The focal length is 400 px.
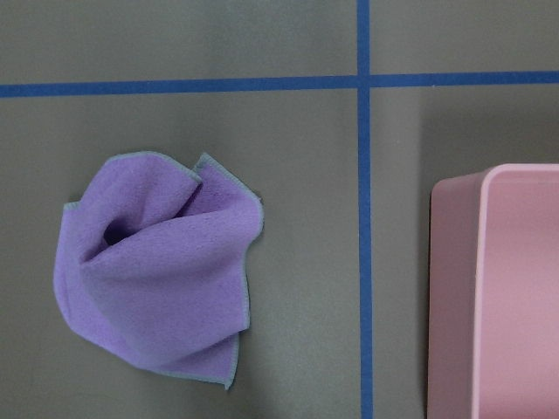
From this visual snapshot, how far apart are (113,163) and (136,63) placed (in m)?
0.084

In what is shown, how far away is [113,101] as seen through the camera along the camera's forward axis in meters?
0.328

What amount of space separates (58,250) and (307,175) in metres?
0.211

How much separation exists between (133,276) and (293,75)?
19.6 centimetres

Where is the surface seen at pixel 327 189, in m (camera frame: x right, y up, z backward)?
(0.038, 0.015, -0.334)

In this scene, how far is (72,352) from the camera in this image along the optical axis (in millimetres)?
345

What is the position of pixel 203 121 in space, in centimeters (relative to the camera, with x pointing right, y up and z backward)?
(-6.3, 7.1, -33.0)

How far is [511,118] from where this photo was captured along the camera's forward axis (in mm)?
329

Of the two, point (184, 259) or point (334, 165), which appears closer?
point (184, 259)

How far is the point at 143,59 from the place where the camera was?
1.068 ft

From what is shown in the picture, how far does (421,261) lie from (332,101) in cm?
15.2

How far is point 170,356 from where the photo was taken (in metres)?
0.320

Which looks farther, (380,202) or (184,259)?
(380,202)

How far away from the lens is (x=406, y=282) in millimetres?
339

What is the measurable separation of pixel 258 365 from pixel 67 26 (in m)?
0.320

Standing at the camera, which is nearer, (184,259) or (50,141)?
(184,259)

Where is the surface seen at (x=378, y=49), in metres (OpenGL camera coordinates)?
(0.079, 0.128, -0.325)

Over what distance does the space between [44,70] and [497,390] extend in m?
0.461

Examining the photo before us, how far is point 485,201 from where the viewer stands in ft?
0.764

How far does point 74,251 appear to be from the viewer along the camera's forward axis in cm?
26.2

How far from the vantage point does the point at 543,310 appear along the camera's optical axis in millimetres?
337
